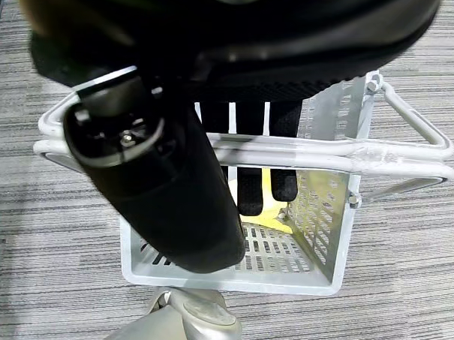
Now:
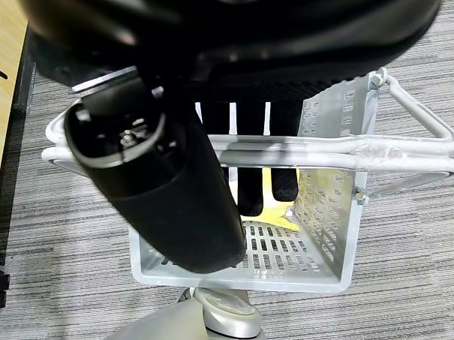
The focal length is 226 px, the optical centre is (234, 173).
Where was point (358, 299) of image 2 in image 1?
[324, 303]
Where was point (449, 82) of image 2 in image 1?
[427, 98]
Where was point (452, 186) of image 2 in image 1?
[421, 198]
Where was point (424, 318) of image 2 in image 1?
[385, 324]
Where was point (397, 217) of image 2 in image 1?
[369, 225]
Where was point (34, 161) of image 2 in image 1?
out of view
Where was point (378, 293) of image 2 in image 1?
[345, 298]
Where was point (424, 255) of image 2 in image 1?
[389, 263]
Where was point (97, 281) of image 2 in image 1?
[52, 278]
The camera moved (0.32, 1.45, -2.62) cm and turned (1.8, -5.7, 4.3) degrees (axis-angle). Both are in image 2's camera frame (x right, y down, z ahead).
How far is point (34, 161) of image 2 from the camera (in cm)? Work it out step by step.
Match in image 1: out of view, so can't triangulate
Depth ≈ 73.6 cm
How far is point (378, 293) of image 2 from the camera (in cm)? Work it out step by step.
Match in image 1: (345, 298)
Lens distortion: small
Without the rotation = (345, 298) rotated by (-1.8, 5.7, -4.3) degrees = (387, 305)
Parallax in y = 305 - 293 = 12 px
Pixels from centre = 305 - 173 = 132 px
Depth = (focal length × move down - pixels from centre × move ahead) / parallax = (226 × 1.45 - 132 × (-2.62)) / 12 = (327.7 - (-345.84)) / 12 = 673.54 / 12 = 56.1 cm
